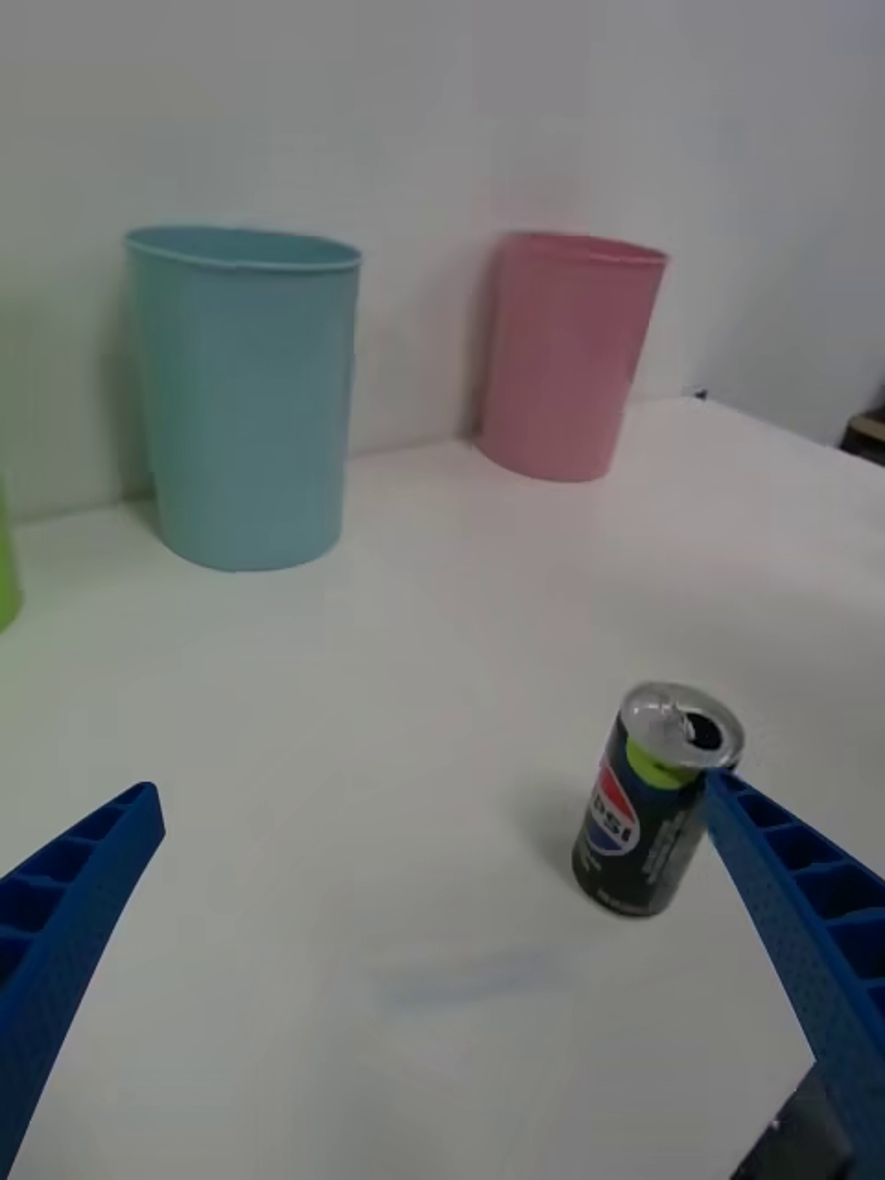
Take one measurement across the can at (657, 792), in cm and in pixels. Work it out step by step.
Real size ≈ 11.3 cm
Edge pixels: (615, 913), (695, 689)
Apparent size = √((695 - 615)² + (913 - 689)²) = 238 px
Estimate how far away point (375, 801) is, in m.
0.39
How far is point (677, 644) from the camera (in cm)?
54.2
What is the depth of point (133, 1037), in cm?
27.9
